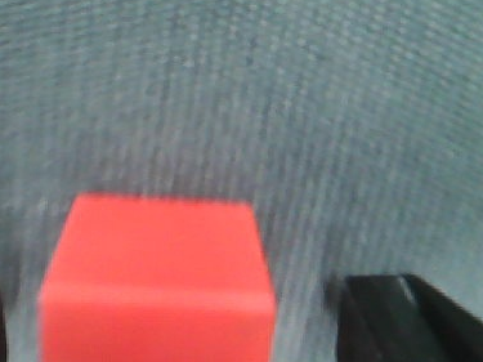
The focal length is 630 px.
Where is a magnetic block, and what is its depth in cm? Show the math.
Pixel: (155, 335)
Edges: (40, 335), (272, 335)
Apparent span = 272 - 40 = 232 px
Real span: about 3.3 cm
Depth = focal length * real span / apparent span = 630 * 3.3 / 232 = 9.0 cm
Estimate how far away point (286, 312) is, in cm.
11.8
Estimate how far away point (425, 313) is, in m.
0.100
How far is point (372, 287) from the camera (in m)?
0.108
